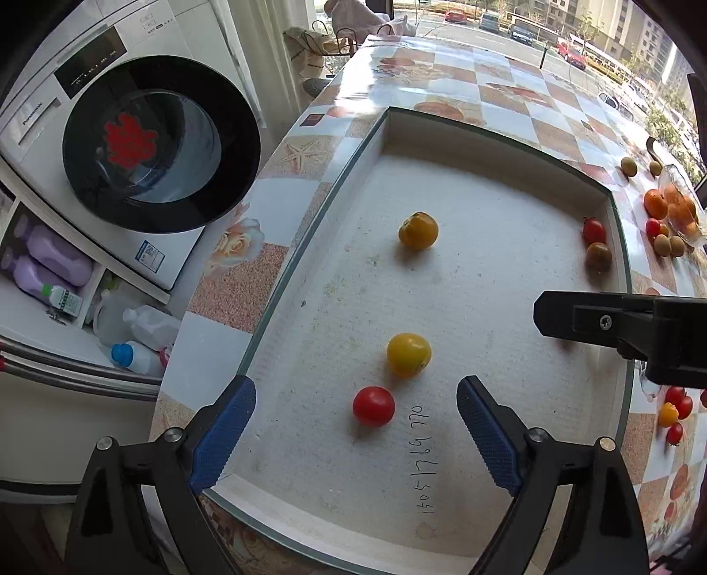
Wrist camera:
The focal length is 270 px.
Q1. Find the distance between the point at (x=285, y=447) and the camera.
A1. 5.2 inches

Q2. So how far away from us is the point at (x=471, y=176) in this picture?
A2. 7.4 inches

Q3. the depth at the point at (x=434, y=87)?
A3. 9.9 inches

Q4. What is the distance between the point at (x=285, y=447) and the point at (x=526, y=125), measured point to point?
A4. 14.8 inches

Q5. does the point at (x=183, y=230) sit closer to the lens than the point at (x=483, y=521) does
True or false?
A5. false

